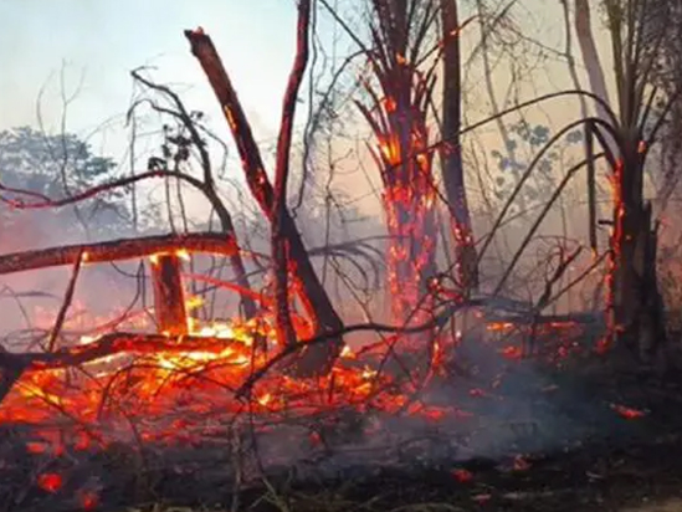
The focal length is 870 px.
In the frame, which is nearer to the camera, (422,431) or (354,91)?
(422,431)

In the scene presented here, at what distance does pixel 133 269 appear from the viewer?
25798 mm

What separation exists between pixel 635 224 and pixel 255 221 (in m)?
5.14

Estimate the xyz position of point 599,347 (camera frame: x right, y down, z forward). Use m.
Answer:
(2.37, 0.84, 8.09)

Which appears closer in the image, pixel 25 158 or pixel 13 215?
pixel 13 215

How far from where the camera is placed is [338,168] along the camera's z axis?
1316 cm

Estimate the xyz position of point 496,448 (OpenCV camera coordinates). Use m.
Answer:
(1.15, 1.42, 6.50)

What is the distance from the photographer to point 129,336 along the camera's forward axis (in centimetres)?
728

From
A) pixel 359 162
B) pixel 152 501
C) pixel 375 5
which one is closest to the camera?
pixel 152 501

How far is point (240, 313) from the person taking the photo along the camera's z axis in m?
9.94

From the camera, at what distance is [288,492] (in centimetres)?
532

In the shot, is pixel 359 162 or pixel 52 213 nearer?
pixel 359 162

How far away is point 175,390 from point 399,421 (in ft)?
7.81

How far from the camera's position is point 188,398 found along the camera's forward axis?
7.84m

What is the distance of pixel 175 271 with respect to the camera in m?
9.08

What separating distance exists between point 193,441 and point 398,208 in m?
4.62

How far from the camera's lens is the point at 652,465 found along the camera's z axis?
611 centimetres

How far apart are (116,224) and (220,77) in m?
12.2

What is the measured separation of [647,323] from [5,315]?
19087 millimetres

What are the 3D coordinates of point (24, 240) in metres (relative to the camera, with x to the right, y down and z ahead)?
(-6.75, -0.33, 18.47)

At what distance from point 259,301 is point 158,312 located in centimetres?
106

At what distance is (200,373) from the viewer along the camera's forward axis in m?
7.02

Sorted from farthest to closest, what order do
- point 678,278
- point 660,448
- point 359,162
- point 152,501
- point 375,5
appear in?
point 678,278 > point 359,162 > point 375,5 > point 660,448 > point 152,501
